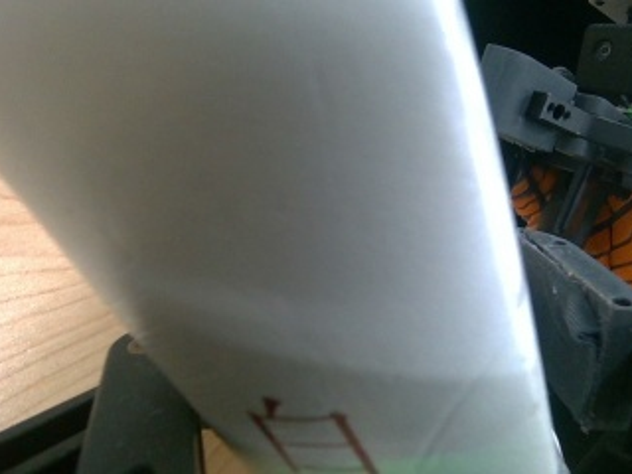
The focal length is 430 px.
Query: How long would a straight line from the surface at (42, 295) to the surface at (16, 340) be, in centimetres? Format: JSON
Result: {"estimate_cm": 1.7}
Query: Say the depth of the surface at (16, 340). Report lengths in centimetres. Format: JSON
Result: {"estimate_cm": 13.9}
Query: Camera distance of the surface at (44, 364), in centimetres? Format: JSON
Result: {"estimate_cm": 13.9}
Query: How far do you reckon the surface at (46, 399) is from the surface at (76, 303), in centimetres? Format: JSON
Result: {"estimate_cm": 3.4}
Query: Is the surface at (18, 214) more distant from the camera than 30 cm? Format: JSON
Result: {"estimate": false}
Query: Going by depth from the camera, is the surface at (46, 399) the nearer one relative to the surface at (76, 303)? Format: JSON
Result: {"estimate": true}
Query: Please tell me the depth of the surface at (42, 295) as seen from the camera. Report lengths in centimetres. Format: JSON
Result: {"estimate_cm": 15.1}
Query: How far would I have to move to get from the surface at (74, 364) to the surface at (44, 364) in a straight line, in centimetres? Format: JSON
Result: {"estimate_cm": 0.8}
